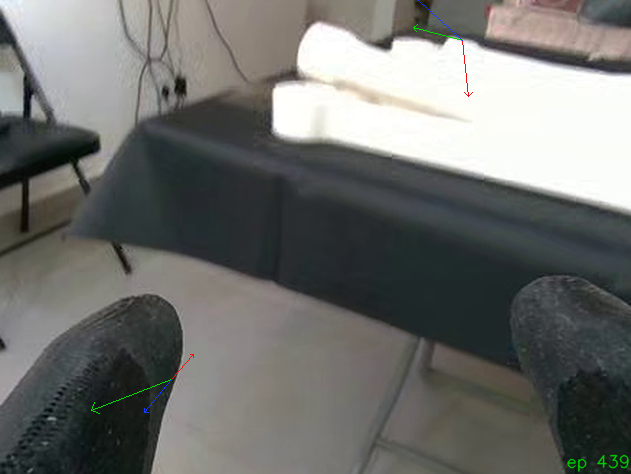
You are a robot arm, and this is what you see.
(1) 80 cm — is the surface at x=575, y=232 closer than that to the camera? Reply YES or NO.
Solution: YES
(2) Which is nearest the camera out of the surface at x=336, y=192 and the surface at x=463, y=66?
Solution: the surface at x=336, y=192
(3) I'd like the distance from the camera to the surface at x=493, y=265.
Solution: ~40.7 cm
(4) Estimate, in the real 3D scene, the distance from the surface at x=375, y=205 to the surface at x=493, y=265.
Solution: ~9.4 cm
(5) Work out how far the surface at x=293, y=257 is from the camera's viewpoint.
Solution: ~47.1 cm
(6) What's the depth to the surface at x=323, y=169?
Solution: ~45.4 cm
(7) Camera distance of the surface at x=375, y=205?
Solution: ~43.1 cm
